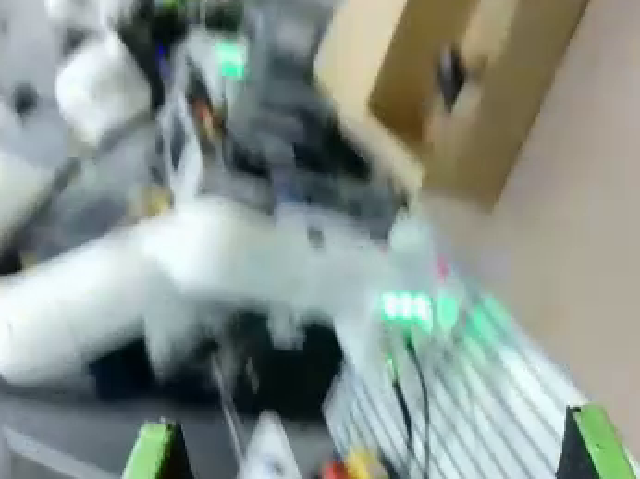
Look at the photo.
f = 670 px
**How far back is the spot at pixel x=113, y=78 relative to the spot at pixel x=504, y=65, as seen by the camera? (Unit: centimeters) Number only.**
39.7

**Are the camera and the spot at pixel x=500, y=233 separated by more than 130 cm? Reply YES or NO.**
NO

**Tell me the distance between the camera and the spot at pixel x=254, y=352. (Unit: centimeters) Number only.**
246.2

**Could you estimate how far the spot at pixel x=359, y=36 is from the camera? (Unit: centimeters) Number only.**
80.0

